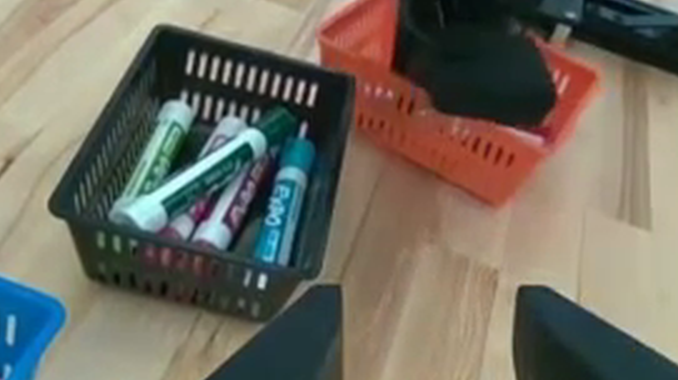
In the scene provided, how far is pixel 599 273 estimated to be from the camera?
45.0cm

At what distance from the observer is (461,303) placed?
410 millimetres

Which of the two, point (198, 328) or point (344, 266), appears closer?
point (198, 328)

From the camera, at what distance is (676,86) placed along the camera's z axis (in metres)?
0.64

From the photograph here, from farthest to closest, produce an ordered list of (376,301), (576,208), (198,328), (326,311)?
(576,208) > (376,301) > (198,328) > (326,311)

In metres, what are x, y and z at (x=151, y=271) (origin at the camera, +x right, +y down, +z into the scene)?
(-0.081, 0.035, 0.353)

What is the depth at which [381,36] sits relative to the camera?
537 mm

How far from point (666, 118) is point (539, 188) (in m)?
0.16

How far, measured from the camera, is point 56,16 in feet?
1.71

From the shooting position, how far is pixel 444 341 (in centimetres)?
38.9

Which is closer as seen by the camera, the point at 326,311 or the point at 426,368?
the point at 326,311

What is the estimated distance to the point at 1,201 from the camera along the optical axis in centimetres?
39.4

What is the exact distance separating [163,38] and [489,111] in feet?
0.59

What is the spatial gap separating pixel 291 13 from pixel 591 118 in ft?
0.75

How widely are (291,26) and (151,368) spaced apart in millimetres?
302

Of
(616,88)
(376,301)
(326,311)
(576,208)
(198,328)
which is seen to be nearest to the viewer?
(326,311)

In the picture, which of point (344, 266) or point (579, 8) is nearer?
point (344, 266)

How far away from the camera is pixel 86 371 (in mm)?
336

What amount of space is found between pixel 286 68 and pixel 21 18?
7.36 inches

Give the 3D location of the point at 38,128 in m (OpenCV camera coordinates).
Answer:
(-0.161, -0.033, 0.438)

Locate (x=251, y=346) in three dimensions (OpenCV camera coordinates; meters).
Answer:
(-0.009, 0.016, 0.085)

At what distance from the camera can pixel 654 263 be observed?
1.535 feet

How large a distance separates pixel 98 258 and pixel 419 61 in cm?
16.8
